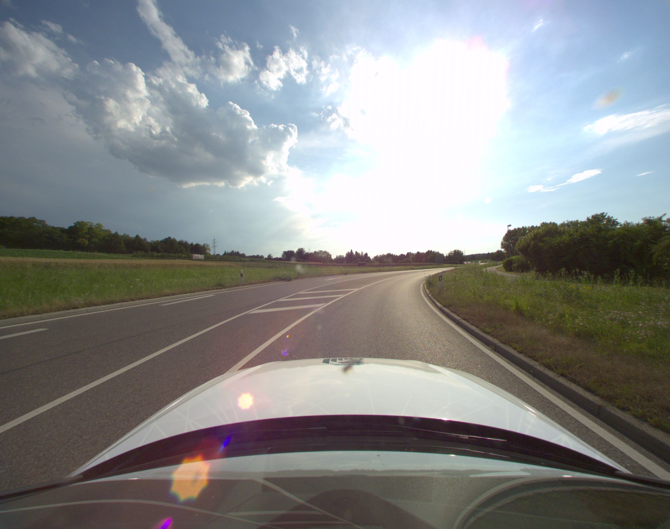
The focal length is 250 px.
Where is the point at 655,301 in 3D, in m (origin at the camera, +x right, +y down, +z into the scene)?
(6.74, 0.82, 5.35)

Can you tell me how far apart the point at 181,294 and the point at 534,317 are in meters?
12.9

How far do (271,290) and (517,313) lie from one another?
39.2 ft

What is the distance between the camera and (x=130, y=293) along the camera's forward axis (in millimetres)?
10681

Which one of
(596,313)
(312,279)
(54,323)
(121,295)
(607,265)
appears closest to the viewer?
(596,313)

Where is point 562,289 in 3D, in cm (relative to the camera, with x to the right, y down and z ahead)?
(598, 71, 673)

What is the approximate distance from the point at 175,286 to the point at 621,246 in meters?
23.5

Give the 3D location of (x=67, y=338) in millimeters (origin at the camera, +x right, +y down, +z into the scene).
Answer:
(-5511, 1513, 5079)

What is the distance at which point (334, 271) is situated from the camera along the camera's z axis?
38656 mm

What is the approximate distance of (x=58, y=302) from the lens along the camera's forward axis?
809 centimetres

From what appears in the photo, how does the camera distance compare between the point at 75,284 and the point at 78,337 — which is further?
the point at 75,284

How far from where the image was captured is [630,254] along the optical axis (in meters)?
12.8

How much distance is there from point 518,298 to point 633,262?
39.1ft

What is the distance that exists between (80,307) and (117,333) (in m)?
3.97

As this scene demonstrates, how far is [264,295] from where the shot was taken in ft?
40.0

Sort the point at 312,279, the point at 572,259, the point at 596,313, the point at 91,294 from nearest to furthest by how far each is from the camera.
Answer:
the point at 596,313
the point at 91,294
the point at 572,259
the point at 312,279

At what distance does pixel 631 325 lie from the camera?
409 centimetres

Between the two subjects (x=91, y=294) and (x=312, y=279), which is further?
(x=312, y=279)

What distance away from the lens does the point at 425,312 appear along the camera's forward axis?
26.9ft

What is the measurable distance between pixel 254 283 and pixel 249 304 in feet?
26.9

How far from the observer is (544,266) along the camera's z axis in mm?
20492

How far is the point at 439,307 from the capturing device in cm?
877

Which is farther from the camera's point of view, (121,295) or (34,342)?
(121,295)
